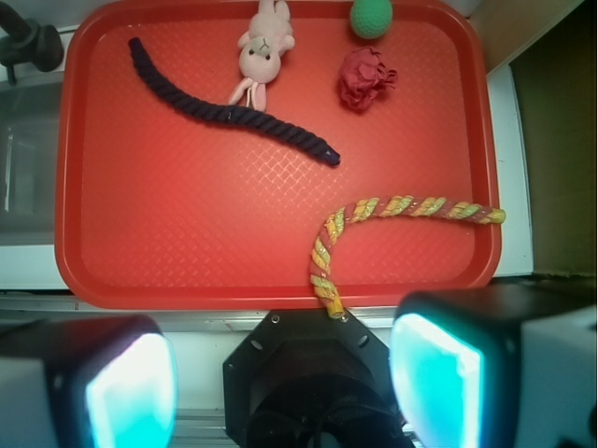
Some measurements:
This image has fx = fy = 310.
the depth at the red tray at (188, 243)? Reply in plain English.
Judging by eye, the red tray at (188, 243) is 285 mm from the camera.
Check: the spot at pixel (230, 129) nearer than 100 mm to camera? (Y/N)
N
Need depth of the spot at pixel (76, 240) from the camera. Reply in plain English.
The picture puts the spot at pixel (76, 240) at a depth of 281 mm.
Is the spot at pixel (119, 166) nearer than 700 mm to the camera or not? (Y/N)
Y
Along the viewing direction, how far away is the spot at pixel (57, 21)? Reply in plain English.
Measured from the camera, the spot at pixel (57, 21) is 287 mm away.
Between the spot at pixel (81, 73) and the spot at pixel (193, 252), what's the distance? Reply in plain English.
As the crow flies, the spot at pixel (81, 73) to the spot at pixel (193, 252) is 208 mm.
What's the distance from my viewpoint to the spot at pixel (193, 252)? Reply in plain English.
From the lens, the spot at pixel (193, 252) is about 285 mm away.
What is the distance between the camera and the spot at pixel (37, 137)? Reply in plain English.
From the lens, the spot at pixel (37, 137) is about 303 mm away.
